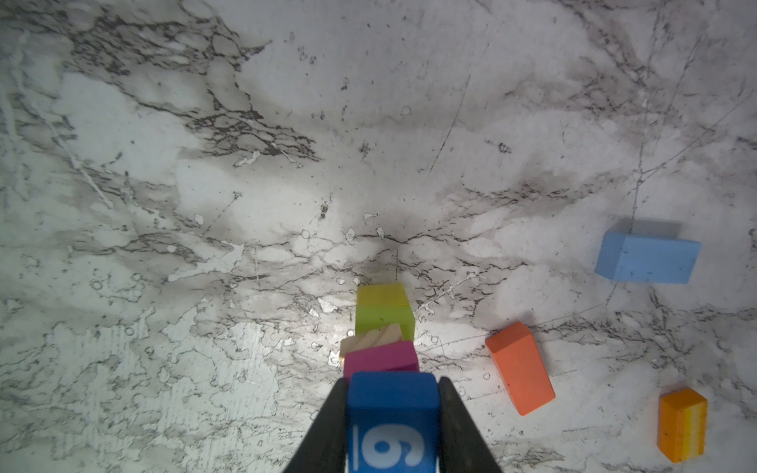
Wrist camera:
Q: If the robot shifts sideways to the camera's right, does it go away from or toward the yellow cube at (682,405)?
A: Toward
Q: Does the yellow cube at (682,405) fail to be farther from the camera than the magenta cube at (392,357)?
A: No
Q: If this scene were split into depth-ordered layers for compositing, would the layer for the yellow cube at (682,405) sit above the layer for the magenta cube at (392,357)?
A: No
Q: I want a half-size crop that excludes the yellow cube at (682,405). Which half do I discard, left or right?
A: Right
